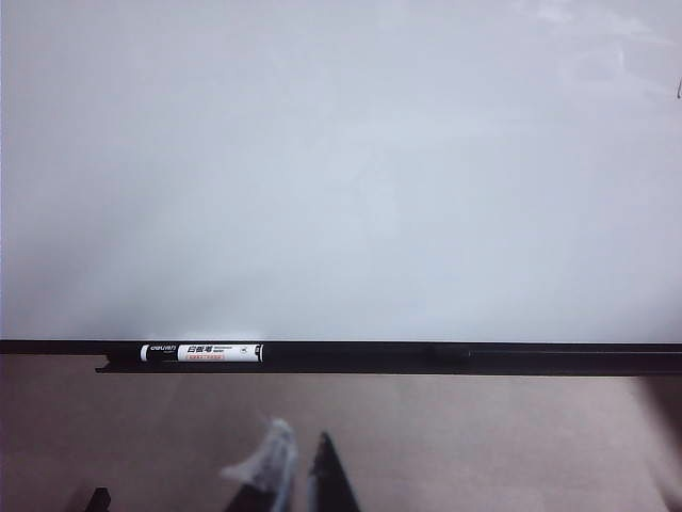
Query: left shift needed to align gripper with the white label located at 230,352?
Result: yes
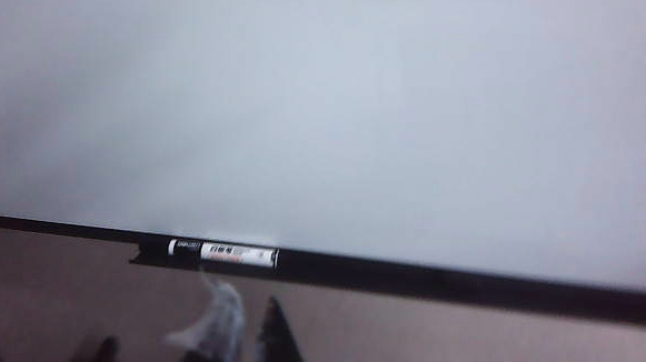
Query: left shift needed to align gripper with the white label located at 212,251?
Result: yes
